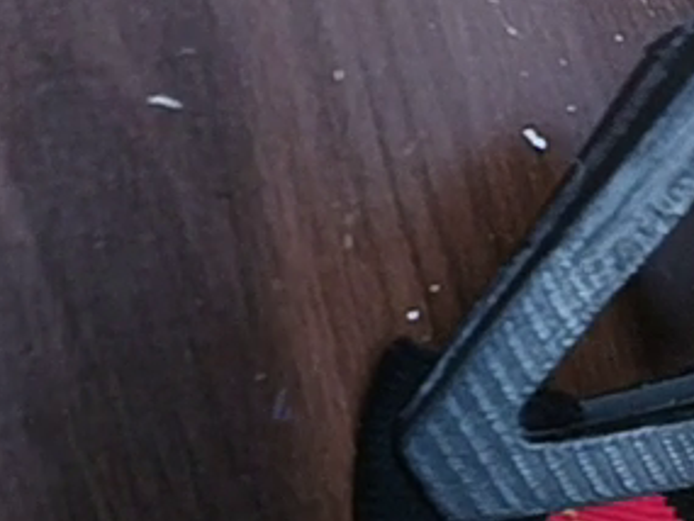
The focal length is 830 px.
The point at (273,478) has a depth from the camera of 10.4 centimetres.
The point at (441,149) has a depth from the camera of 13.7 centimetres.
The point at (166,505) has a depth from the camera of 9.6 centimetres.
The point at (98,271) has a depth from the camera of 10.0 centimetres.
The point at (281,510) has a depth from the camera of 10.3 centimetres.
The point at (161,239) has a depth from the camera of 10.6 centimetres.
